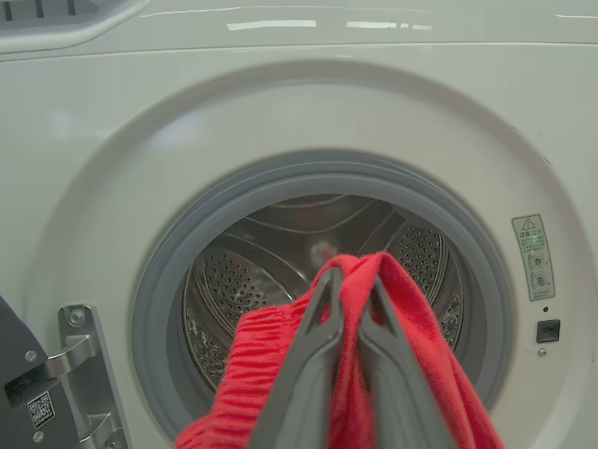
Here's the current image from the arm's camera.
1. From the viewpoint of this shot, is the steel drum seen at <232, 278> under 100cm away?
Yes.
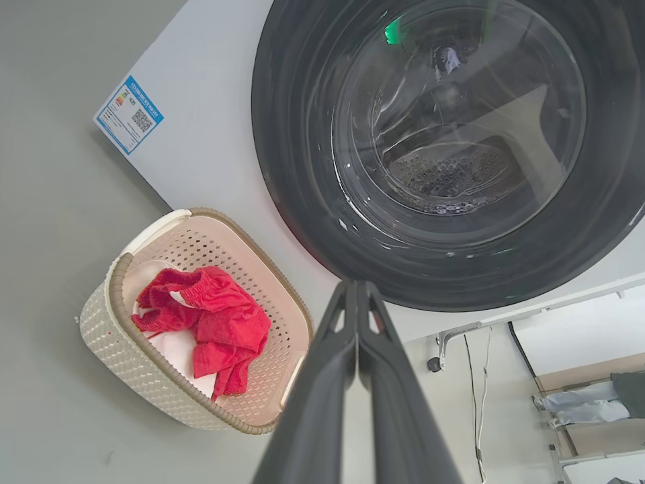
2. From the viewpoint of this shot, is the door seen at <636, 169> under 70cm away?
Yes.
